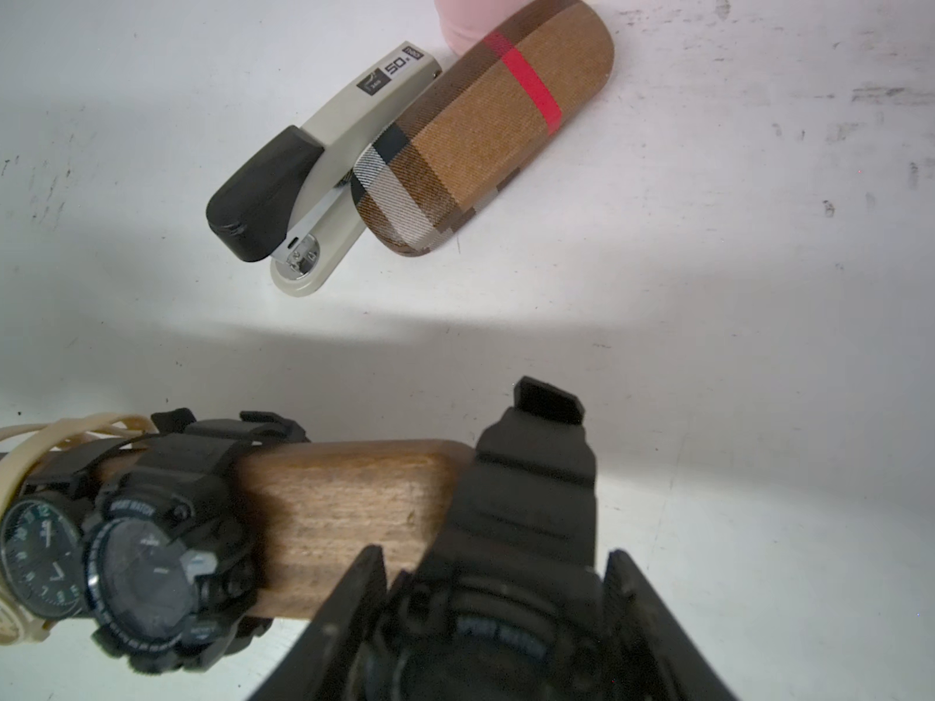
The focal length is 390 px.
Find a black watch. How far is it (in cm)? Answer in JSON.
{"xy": [169, 544], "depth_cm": 11.1}
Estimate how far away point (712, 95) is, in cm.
21.6
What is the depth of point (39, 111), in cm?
33.2
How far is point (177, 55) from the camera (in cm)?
31.3
